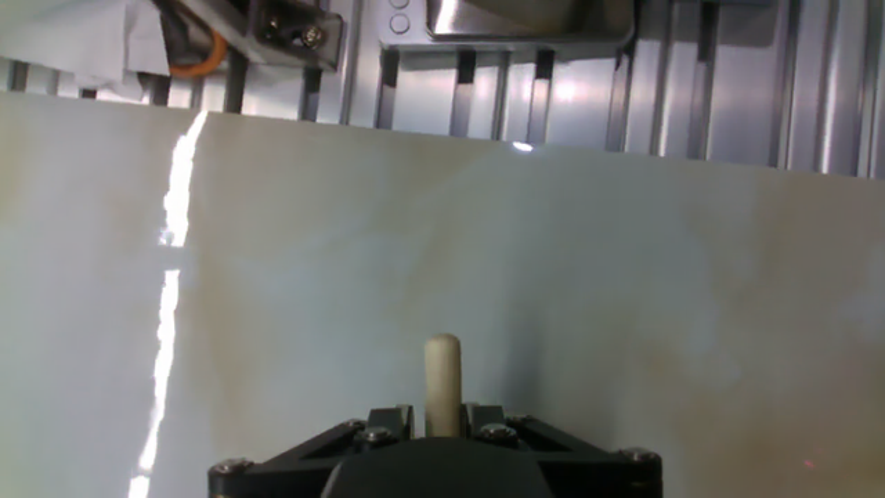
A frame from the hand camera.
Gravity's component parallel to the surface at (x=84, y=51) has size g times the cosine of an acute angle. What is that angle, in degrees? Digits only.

64

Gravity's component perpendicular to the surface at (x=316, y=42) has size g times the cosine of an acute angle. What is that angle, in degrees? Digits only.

32

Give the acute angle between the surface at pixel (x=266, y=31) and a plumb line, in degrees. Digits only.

29

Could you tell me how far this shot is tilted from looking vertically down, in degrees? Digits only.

4

